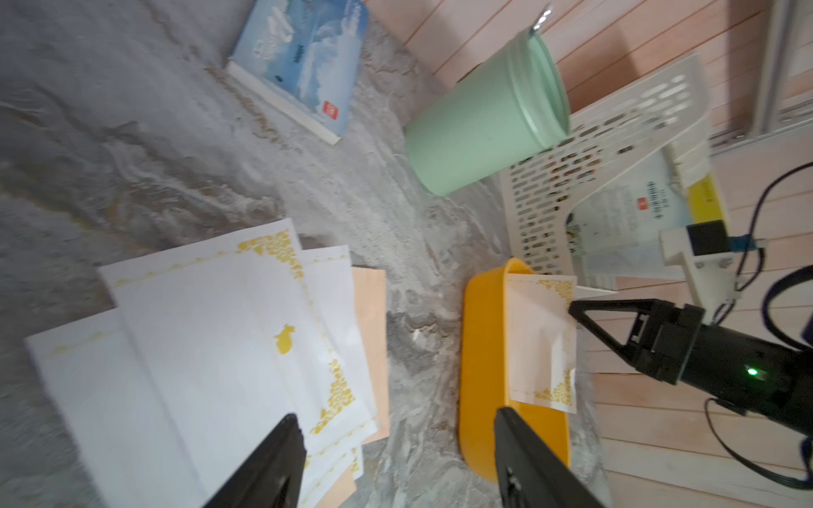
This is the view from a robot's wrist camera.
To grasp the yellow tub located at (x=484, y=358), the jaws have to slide right.
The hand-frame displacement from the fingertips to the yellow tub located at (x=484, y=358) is 8.9 cm to the right, 13.4 cm down and 16.1 cm forward.
